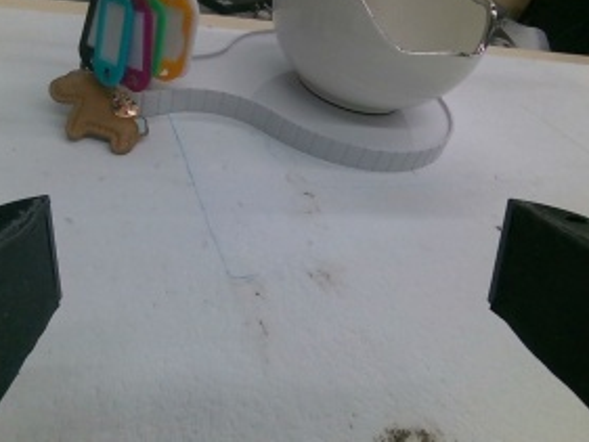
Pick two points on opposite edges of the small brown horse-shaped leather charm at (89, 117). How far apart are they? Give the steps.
Actual span ≈ 3.2 cm
Opposite edges: (68, 135), (113, 97)
Span in the image = √((113 - 68)² + (135 - 97)²) = 59 px
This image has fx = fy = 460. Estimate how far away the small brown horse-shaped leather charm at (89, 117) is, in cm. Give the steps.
Depth = focal length × actual span / span in the image = 460 × 3.2 / 59 = 24.9 cm
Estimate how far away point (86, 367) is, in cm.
15.0
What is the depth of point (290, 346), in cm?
17.2
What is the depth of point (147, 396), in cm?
14.7
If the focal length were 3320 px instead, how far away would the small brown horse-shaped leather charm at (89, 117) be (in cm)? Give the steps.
Depth = focal length × actual span / span in the image = 3320 × 3.2 / 59 = 180.1 cm
